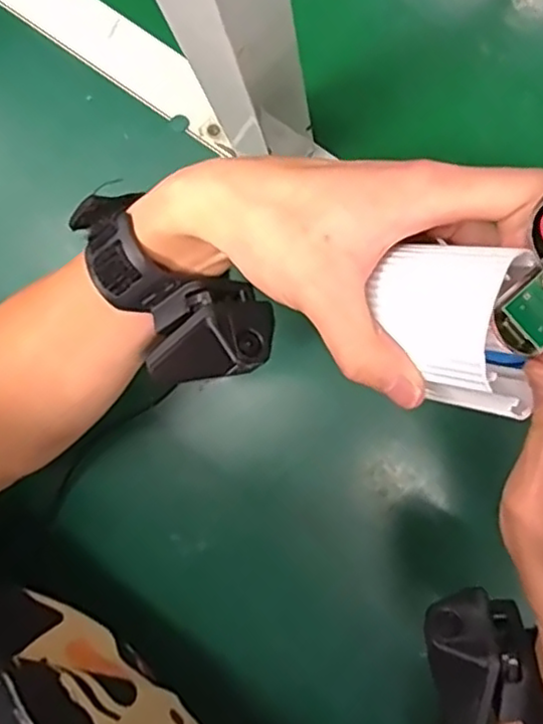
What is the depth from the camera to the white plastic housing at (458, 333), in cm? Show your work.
Opposite edges: (452, 246), (452, 406)
True size across the line of sight ≈ 5.6 cm
Size in pixels = 406 - 246 = 160 px
Focal length ≈ 680 px
Distance = focal length × true size / size in pixels = 680 × 5.6 / 160 = 23.8 cm
